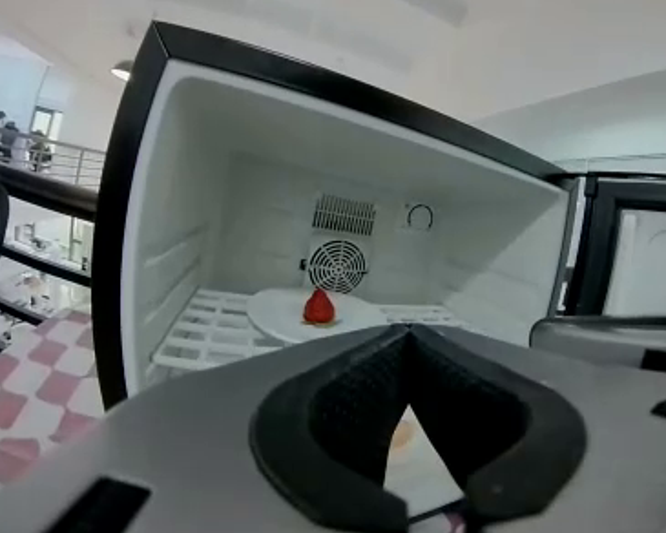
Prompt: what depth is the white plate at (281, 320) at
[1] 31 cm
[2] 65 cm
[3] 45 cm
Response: 1

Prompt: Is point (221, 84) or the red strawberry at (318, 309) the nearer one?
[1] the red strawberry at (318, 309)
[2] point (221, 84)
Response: 2

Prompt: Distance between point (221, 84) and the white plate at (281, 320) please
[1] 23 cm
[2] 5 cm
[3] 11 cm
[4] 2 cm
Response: 1

